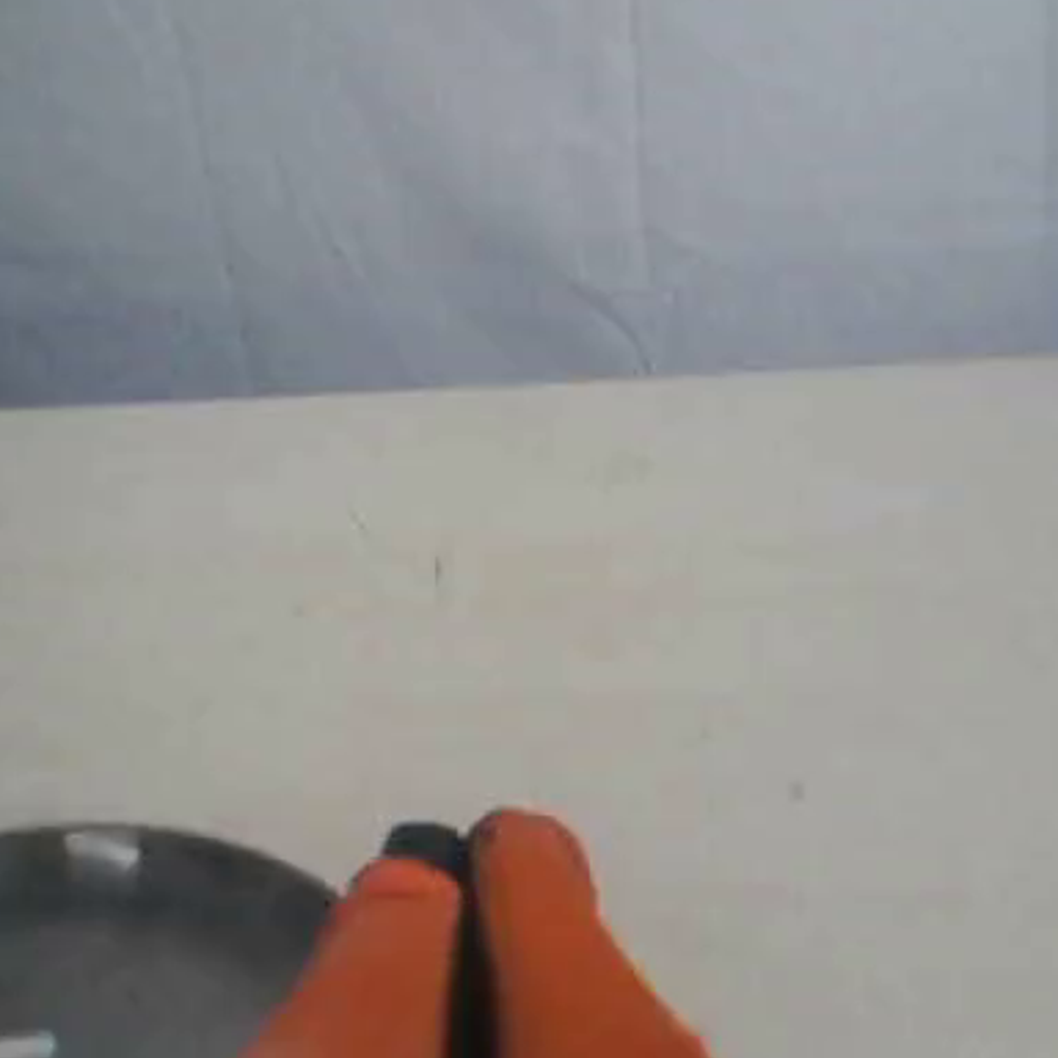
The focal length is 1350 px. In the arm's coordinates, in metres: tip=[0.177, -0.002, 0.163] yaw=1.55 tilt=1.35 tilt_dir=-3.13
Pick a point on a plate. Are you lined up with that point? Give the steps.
Plate: at (191, 907)
Spot straight below the gripper: below the picture
Gap right in the picture: about -0.100 m
Gap up in the picture: about 0.188 m
Picture right, in the arm's axes = (cos(yaw), sin(yaw)) = (cos(1.55), sin(1.55)) = (0.021, 1.000)
Picture up, in the arm's axes = (-sin(yaw), cos(yaw)) = (-1.000, 0.021)
Move = gap right * picture right + gap up * picture up = -0.100 * (0.021, 1.000) + 0.188 * (-1.000, 0.021) = (-0.190, -0.096) m
Goal = tip + move = (0.177, -0.002) + (-0.190, -0.096) = (-0.013, -0.098) m
Distance to move = sqrt((-0.190)^2 + (-0.096)^2) = 0.213 m
Lined up (within 0.02 m)? 0.213 >= 0.02, so no
